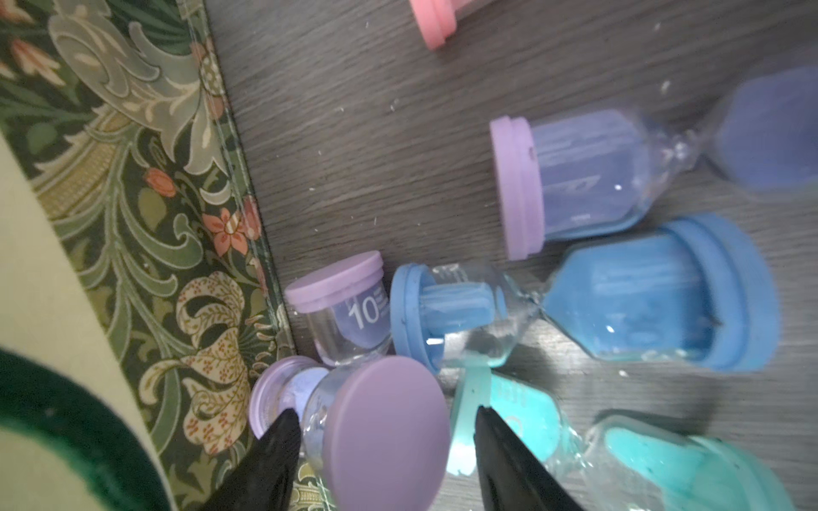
The teal hourglass at <663, 465> relative to the end effector axis, up/down, as seen from the wrist camera? Report lengths in cm.
down by 2.9cm

How far does the teal hourglass at <663, 465> lie from the point of view of this shot? Report lengths in cm.
11.0cm

What direction, left or right, puts the gripper in line with the teal hourglass at <663, 465>?
right

